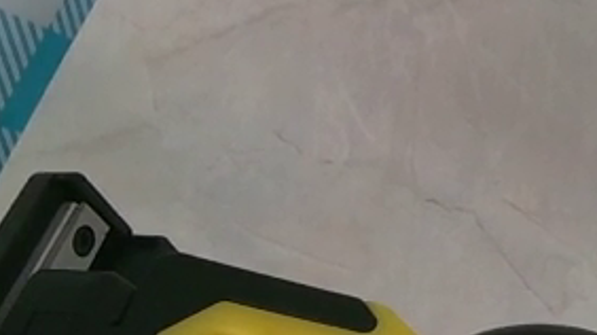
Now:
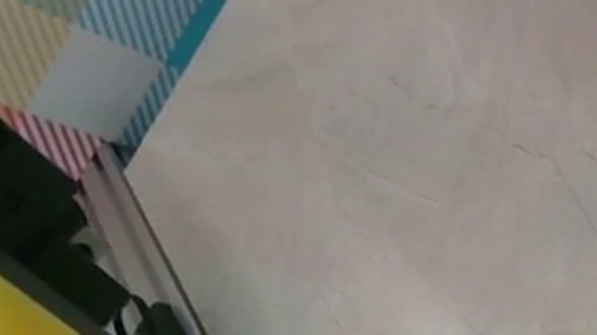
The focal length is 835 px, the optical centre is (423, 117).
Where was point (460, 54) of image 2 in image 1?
[353, 101]
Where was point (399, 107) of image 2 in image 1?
[287, 163]
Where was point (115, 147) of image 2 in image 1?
out of view
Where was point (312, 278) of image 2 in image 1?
out of view
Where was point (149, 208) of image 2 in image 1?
out of view
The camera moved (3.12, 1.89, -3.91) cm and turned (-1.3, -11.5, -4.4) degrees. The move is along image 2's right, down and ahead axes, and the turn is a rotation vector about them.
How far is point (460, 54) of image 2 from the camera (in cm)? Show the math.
Same point in image 1: (353, 101)
Lens distortion: small
Without the rotation = (353, 101) rotated by (1.3, 11.5, 4.4) degrees = (523, 83)
Parallax in x = 523 - 460 = 63 px
Pixels from centre = 523 - 423 = 100 px
Depth = (focal length * move right - pixels from centre * move ahead) / parallax = (835 * 3.12 - 100 * (-3.91)) / 63 = (2605.2 - (-391)) / 63 = 2996.2 / 63 = 47.6 cm
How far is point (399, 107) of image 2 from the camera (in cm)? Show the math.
Same point in image 1: (287, 163)
Lens distortion: small
Without the rotation = (287, 163) rotated by (1.3, 11.5, 4.4) degrees = (453, 139)
Parallax in x = 453 - 399 = 54 px
Pixels from centre = 453 - 423 = 30 px
Depth = (focal length * move right - pixels from centre * move ahead) / parallax = (835 * 3.12 - 30 * (-3.91)) / 54 = (2605.2 - (-117.3)) / 54 = 2722.5 / 54 = 50.4 cm
